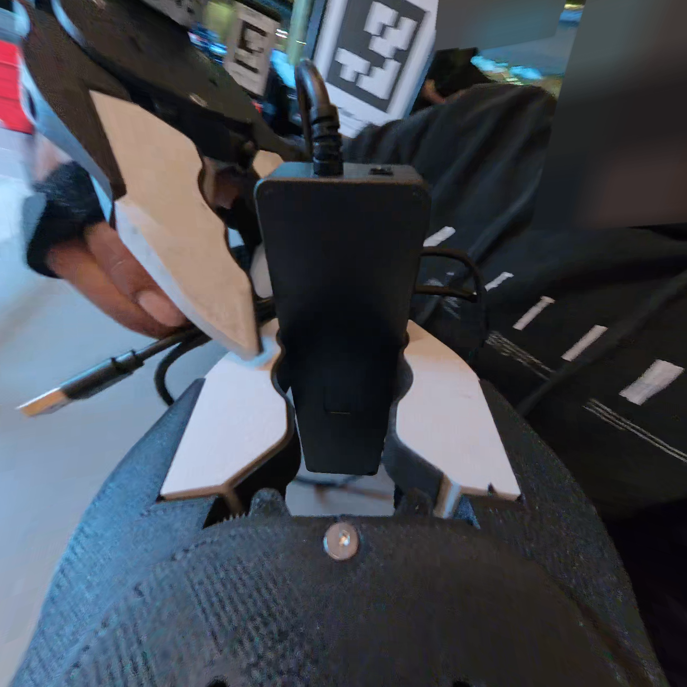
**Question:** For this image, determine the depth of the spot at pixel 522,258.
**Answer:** 24.9 cm

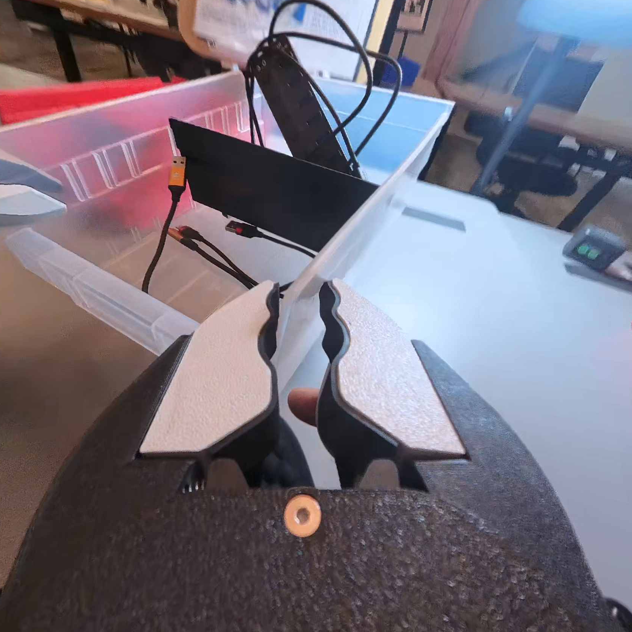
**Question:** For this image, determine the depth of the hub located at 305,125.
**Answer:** 24.2 cm

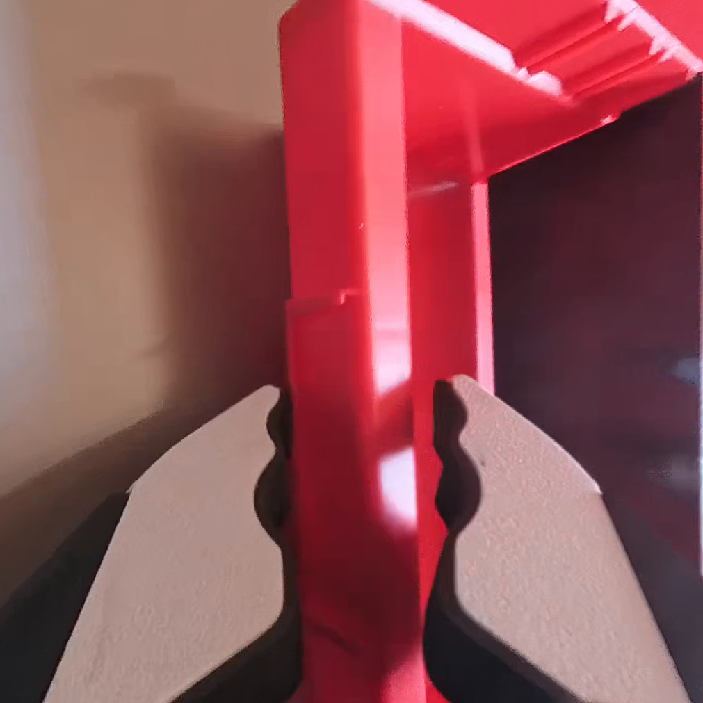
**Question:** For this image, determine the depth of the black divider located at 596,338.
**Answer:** 17.7 cm

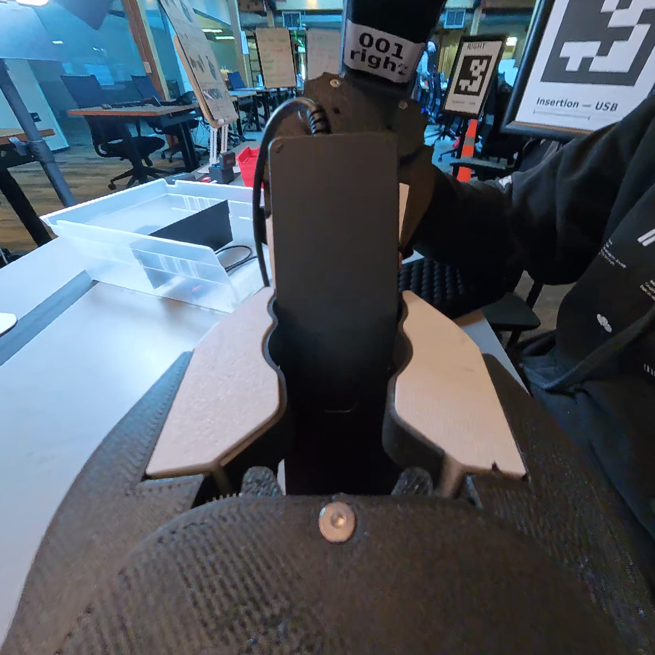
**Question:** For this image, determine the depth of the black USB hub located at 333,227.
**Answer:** 10.7 cm

